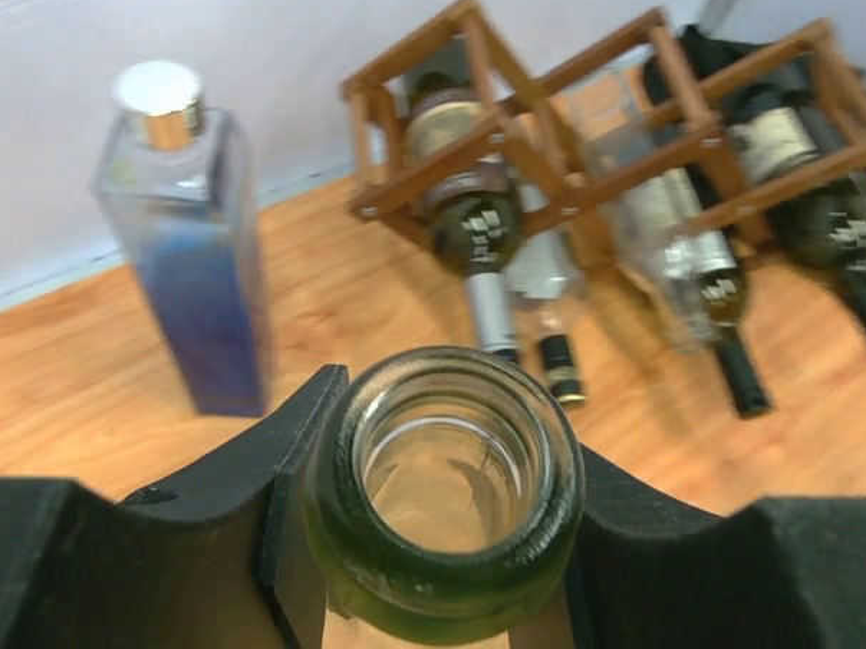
Input: Which half of the photo could you skip when looking for the cap near <155, 89>, left or right?
Output: right
Input: Were the wrist camera rolled upside down about its lens axis, would the cap near <155, 89> show up to the left or right of the wine bottle near <468, 210>?
Output: right
Input: Which of the cap near <155, 89> or the wine bottle near <468, 210> could a straight wire from the camera reach using the shorter length?
Output: the cap
